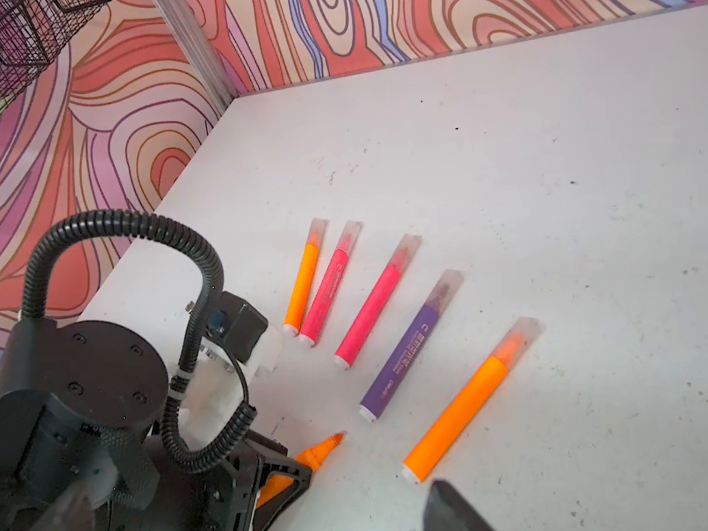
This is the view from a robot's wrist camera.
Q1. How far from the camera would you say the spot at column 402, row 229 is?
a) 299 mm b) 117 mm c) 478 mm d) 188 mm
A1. c

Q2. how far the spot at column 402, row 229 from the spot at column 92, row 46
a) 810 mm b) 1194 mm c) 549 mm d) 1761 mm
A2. c

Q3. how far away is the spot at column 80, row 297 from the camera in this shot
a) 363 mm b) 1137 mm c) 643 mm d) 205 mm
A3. c

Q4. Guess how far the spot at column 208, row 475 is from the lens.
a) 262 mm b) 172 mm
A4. a

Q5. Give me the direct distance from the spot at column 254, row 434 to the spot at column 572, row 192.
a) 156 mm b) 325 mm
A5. b

